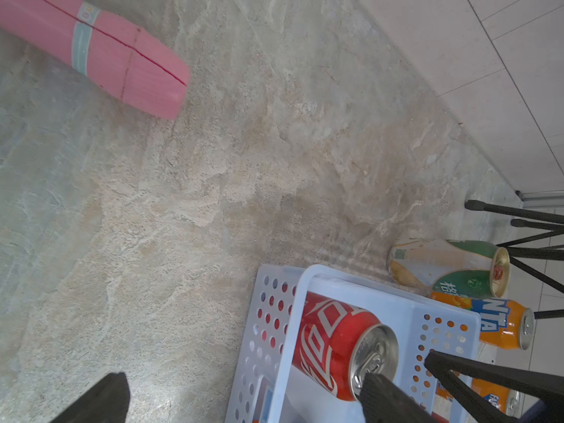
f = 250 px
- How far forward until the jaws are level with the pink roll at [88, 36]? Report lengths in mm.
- 121 millimeters ahead.
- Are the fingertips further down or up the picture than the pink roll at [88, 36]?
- In the picture, the fingertips appear further down.
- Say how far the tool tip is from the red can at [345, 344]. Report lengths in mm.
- roughly 100 millimeters
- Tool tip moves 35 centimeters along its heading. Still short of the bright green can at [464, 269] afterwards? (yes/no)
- No
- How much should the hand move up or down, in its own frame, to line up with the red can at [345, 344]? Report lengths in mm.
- The up/down move of the end effector in its own frame that lines it up with the red can at [345, 344] is 47 millimeters down.
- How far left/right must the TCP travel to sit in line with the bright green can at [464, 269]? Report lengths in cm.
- From here, 24.3 centimeters to the right.
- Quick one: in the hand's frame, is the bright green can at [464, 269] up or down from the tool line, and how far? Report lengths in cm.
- Shift 6.7 centimeters down.
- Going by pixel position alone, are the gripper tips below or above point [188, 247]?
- In the picture, the gripper tips are below point [188, 247].
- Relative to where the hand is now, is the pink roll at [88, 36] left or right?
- I'd say left.
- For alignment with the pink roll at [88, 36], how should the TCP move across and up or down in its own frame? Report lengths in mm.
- Go 92 millimeters to the left and 120 millimeters up.
